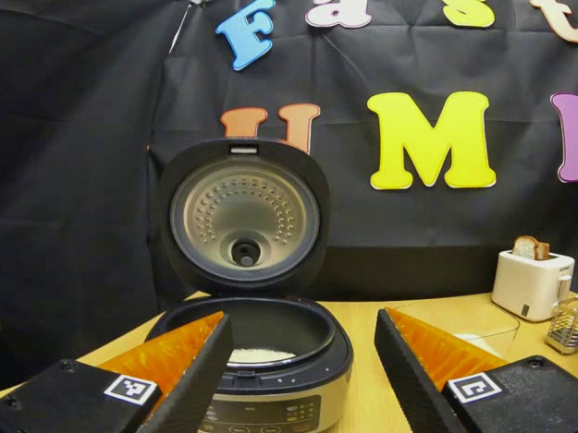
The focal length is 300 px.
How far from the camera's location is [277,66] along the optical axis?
794 millimetres

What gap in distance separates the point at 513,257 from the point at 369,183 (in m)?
0.427

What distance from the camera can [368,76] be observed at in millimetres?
687

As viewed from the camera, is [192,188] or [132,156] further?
[132,156]

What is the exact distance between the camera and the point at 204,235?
36.7 centimetres

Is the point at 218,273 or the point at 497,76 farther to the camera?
the point at 497,76

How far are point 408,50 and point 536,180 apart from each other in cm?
53.9

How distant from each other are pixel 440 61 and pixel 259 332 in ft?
2.726

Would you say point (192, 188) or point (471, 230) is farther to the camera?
point (471, 230)

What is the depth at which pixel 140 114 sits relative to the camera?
83.6 centimetres

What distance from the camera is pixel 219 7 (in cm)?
85.8

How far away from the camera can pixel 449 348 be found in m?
0.096

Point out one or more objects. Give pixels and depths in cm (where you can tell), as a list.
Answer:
- rice cooker (255, 375): 20.5 cm
- chopstick holder (572, 324)
- toaster (531, 283): 45.7 cm

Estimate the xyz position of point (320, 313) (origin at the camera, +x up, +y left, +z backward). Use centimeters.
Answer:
(-13.6, -3.7, -34.1)

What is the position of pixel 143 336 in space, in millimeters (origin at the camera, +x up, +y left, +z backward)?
(-264, 278, -465)

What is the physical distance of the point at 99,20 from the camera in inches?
23.94

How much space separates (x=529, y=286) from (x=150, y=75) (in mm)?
1319

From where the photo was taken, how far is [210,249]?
1.236 ft
